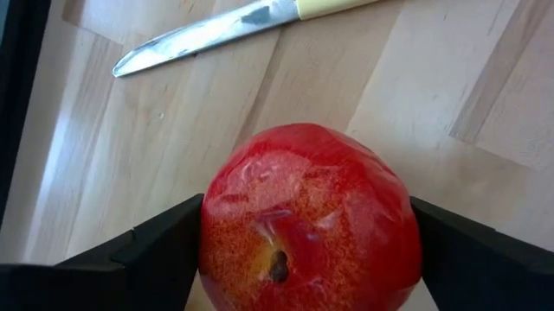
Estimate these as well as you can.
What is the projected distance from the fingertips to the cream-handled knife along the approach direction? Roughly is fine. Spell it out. Five centimetres.
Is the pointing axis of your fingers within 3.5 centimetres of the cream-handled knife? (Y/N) N.
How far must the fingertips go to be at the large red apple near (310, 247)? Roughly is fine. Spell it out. Three centimetres.
